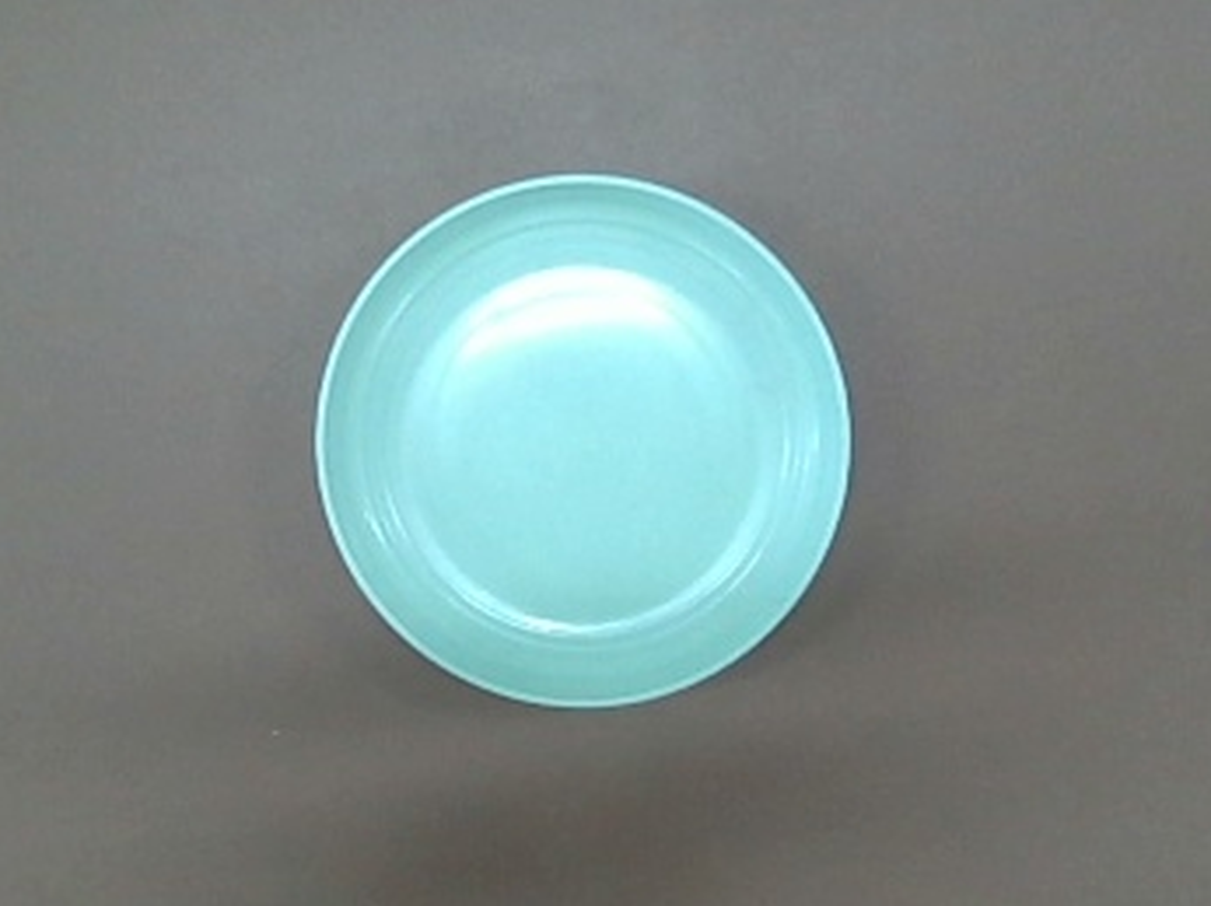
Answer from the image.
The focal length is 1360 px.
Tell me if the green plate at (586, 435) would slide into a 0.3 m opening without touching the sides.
Yes.
